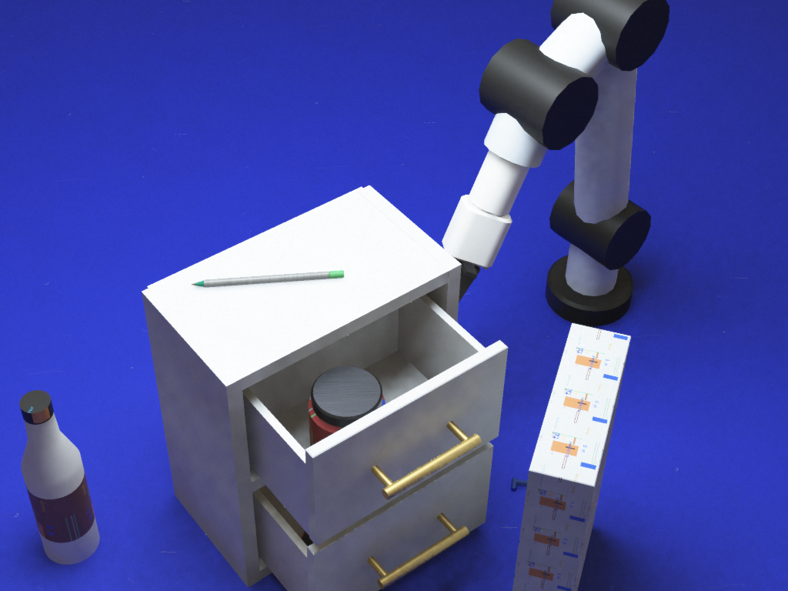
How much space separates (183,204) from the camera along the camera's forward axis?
6.071ft

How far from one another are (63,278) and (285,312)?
0.60 metres

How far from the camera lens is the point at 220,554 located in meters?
1.43

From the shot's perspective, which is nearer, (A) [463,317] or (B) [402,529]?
(B) [402,529]

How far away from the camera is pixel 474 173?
75.21 inches

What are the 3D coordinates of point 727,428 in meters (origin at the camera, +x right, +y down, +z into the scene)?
(0.398, 0.158, 1.569)

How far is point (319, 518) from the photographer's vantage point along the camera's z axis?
1.21m

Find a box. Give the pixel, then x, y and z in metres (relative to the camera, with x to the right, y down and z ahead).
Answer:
(570, 461), at (0.153, 0.144, 1.142)

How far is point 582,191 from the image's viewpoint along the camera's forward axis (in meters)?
1.57

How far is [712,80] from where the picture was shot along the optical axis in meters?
2.09

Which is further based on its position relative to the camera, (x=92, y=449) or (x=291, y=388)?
(x=92, y=449)

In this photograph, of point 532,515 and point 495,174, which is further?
point 495,174

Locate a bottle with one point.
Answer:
(56,485)

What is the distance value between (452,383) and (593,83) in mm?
362

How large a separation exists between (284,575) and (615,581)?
0.35 m

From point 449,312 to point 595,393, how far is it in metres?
0.20

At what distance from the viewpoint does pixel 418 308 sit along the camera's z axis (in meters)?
1.34

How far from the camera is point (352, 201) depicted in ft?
4.48

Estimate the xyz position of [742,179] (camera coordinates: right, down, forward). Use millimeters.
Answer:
(506, -168, 1910)
